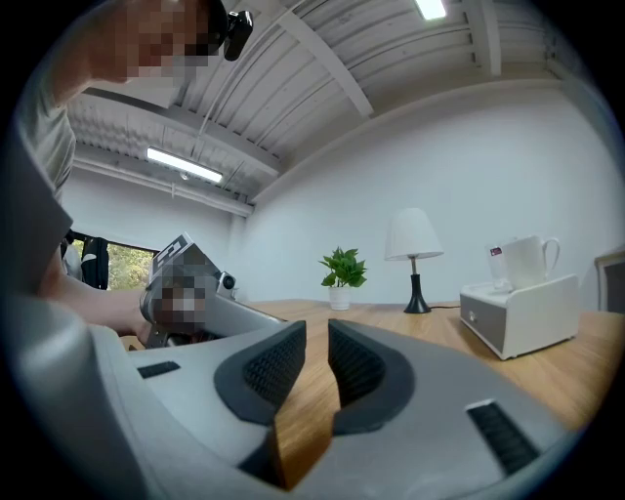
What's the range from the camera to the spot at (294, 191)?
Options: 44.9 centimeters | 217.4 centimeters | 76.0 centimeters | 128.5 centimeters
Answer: 217.4 centimeters
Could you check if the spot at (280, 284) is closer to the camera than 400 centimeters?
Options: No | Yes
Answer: Yes
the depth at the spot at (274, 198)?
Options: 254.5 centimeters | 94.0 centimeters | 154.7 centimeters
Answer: 254.5 centimeters
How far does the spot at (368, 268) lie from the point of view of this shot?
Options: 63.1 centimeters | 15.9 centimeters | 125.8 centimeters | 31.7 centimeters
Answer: 125.8 centimeters
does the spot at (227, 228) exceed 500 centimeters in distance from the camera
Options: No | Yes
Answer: No
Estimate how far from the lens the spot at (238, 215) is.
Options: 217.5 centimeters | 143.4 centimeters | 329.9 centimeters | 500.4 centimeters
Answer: 329.9 centimeters
